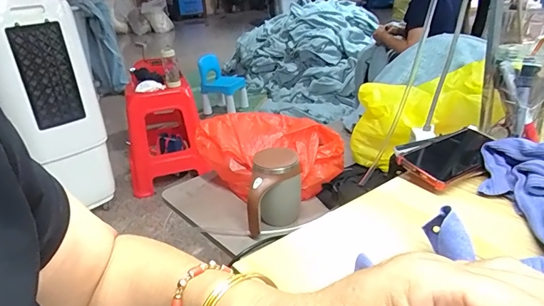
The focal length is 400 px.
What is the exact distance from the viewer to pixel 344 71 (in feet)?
8.694

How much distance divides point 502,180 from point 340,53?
2409mm

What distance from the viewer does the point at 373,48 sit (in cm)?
227.9

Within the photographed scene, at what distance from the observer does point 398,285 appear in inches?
6.11

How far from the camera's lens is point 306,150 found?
33.06 inches

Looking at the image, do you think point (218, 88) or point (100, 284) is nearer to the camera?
point (100, 284)

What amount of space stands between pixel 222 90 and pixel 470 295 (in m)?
2.666

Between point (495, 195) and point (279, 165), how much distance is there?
342 millimetres

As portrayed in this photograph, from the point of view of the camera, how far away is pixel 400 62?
1072 millimetres

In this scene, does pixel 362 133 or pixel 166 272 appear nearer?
pixel 166 272

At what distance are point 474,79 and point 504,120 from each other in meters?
0.256

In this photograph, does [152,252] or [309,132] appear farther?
[309,132]

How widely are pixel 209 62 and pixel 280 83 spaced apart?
0.533 meters

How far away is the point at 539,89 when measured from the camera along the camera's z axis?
0.572 meters

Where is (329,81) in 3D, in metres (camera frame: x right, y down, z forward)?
(0.381, -0.477, 2.658)

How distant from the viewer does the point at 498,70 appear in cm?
58.3

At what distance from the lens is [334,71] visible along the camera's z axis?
8.973ft

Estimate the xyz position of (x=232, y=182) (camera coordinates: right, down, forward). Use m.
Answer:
(-0.085, 0.065, 0.866)

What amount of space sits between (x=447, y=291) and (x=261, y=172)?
0.569 meters

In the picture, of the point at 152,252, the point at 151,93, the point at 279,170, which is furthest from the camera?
the point at 151,93

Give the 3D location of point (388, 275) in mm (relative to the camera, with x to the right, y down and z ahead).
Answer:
(47, 49, 160)

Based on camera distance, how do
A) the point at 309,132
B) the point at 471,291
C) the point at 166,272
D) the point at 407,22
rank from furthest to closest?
the point at 407,22 → the point at 309,132 → the point at 166,272 → the point at 471,291

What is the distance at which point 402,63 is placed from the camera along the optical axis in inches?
41.80
